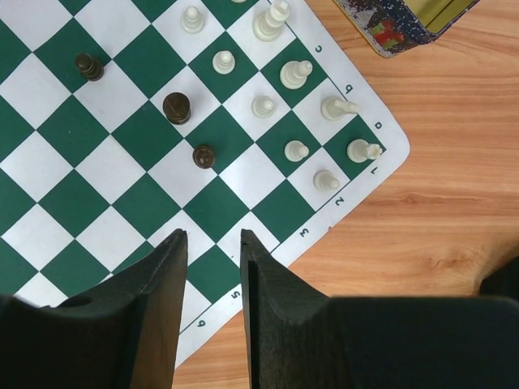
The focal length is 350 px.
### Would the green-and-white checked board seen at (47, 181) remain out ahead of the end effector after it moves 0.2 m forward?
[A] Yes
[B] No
B

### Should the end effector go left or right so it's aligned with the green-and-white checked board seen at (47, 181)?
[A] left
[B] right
A

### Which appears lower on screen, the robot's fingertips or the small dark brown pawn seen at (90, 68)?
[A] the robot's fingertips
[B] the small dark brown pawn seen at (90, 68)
A

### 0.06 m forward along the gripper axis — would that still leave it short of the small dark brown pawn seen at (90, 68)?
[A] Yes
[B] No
A

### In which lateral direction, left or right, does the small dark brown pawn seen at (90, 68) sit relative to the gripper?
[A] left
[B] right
A

